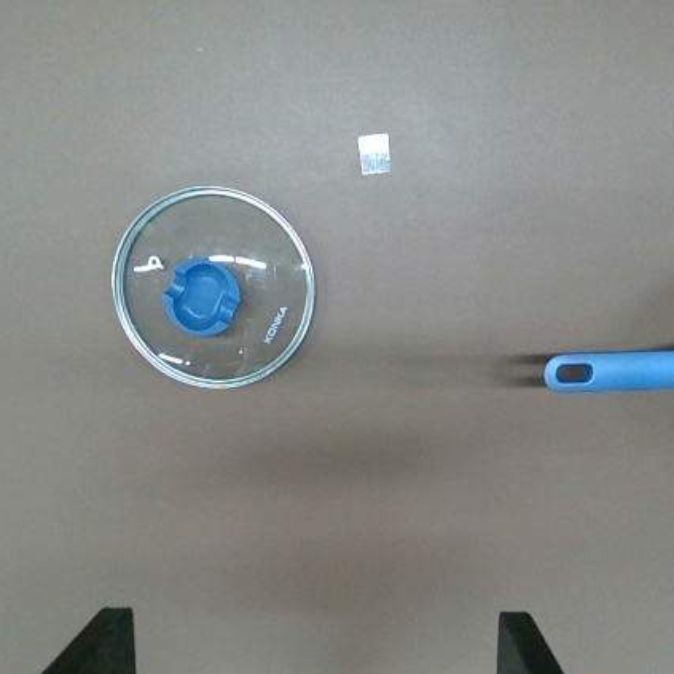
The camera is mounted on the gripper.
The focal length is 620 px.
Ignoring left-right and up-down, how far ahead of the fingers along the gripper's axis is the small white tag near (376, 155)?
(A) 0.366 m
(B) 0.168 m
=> (A) 0.366 m
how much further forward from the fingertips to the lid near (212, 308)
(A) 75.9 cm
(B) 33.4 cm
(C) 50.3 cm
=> (B) 33.4 cm
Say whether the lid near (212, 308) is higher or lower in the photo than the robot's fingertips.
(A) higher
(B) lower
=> (A) higher
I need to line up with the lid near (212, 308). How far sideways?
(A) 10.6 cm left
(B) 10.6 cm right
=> (A) 10.6 cm left
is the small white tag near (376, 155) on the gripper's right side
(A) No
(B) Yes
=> (B) Yes
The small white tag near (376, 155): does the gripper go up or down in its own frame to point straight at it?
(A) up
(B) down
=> (A) up
